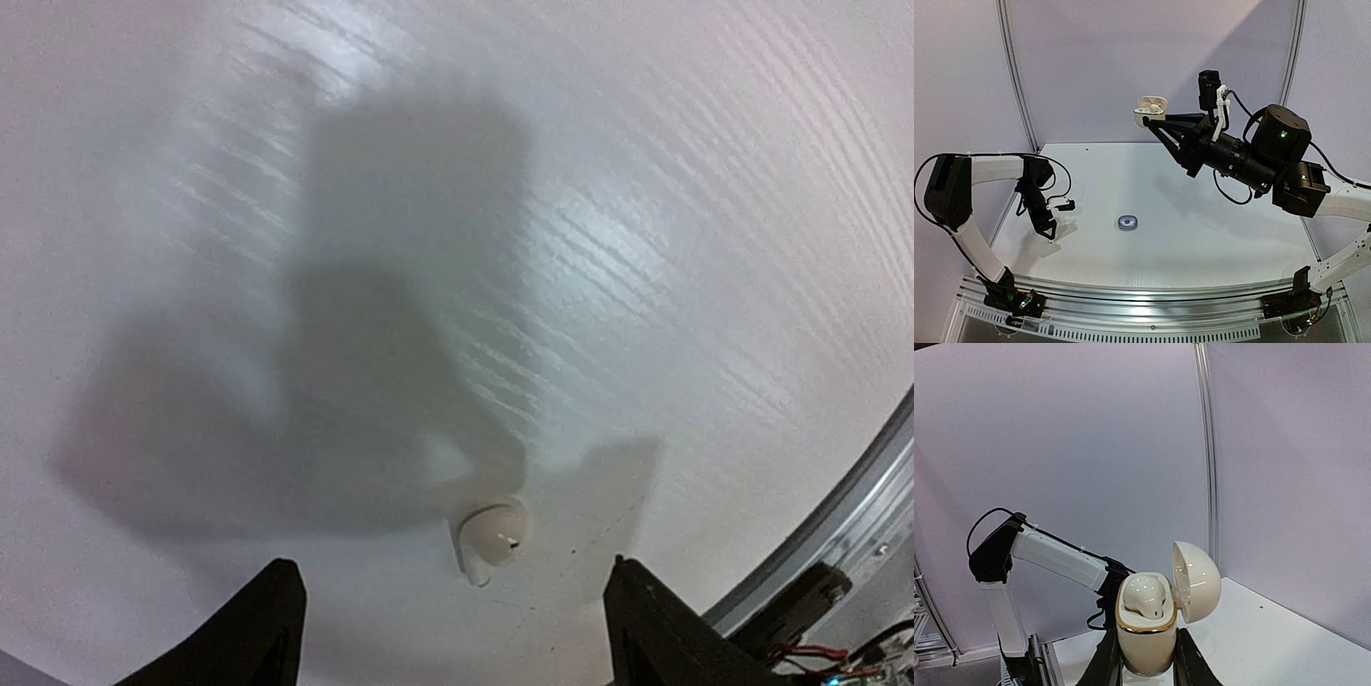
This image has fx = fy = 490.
* **jaw tips to the white earbud at (493,532) forward along the approach axis (metres):** 0.022
* **hand lateral shift for the white earbud at (493,532) (metres):** 0.010 right
